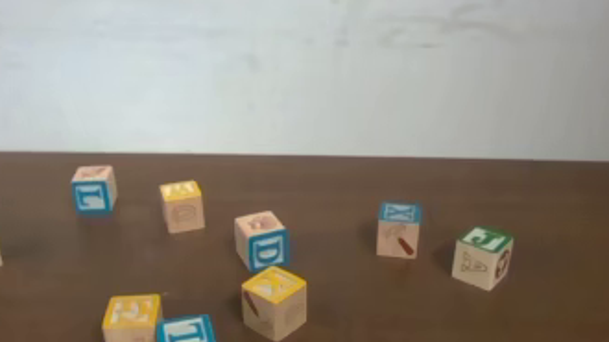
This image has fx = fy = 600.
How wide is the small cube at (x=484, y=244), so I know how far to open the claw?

3.6 cm

